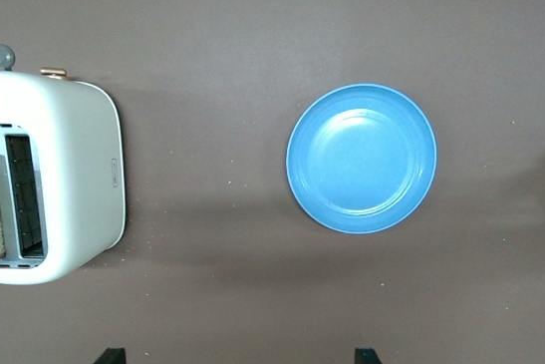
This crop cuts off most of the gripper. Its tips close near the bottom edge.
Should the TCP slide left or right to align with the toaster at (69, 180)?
Left.
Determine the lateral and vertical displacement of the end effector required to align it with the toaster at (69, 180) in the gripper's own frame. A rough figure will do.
8in left, 3in up.
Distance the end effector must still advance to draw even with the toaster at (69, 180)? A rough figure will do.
About 10in.
